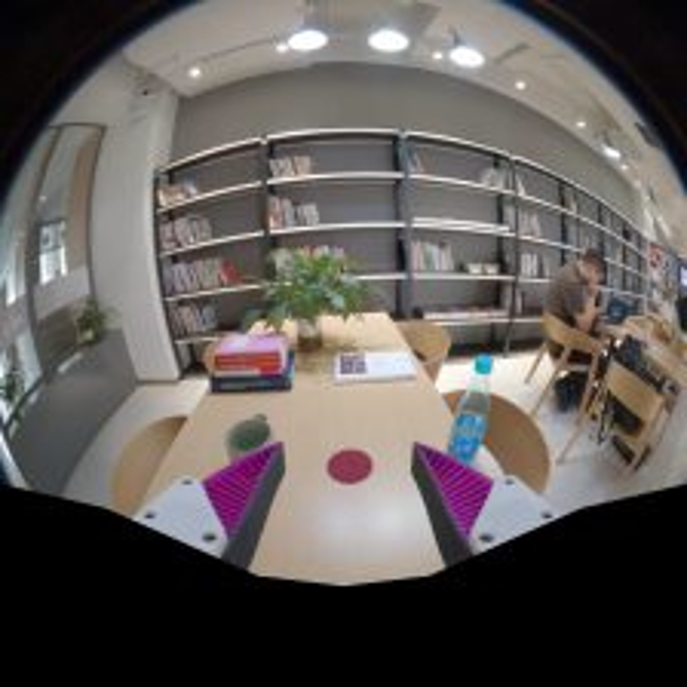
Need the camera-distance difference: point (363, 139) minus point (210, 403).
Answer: 1.13 m
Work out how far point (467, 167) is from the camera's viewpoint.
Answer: 1.94 m
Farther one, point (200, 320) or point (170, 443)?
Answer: Point (200, 320)
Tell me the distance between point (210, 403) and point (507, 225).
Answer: 2.68 m
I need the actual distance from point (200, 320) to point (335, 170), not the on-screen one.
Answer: 1.81 m
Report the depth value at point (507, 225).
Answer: 2.02 m
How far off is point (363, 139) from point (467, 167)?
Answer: 1.02 m
